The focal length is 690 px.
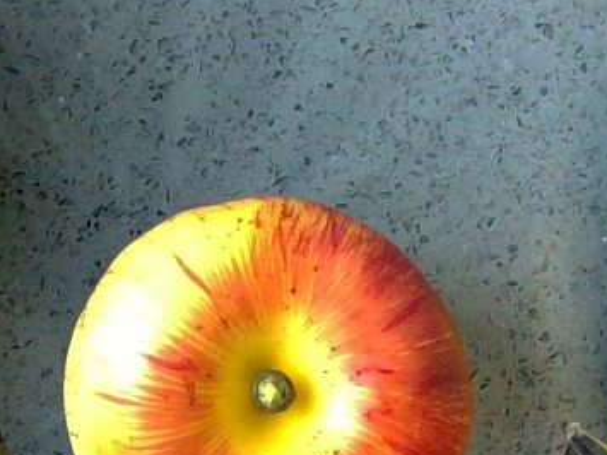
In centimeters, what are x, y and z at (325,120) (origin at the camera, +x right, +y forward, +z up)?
(0.5, 18.8, 2.8)

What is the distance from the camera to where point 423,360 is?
111 mm

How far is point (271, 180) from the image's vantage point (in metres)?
0.181

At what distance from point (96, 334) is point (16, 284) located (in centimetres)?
6.6

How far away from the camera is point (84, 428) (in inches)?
4.17

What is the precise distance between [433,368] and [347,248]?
2.4 cm

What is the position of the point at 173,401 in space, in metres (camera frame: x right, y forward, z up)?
(-0.020, 0.102, -0.027)

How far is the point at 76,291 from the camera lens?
166mm

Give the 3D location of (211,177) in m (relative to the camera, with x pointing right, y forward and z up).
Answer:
(-0.024, 0.178, 0.013)

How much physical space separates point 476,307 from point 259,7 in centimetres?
9.9

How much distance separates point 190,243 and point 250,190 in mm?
70

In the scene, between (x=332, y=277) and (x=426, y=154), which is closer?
(x=332, y=277)

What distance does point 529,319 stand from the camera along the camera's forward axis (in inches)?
7.45

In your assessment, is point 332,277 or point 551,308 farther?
point 551,308

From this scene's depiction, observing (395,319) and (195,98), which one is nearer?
(395,319)

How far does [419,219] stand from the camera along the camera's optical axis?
0.188 m

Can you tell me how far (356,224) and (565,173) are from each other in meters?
0.101

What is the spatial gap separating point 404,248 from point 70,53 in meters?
0.101

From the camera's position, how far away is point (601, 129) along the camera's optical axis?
204mm

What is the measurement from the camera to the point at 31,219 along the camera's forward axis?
0.547 ft

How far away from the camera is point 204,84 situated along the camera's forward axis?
183 millimetres
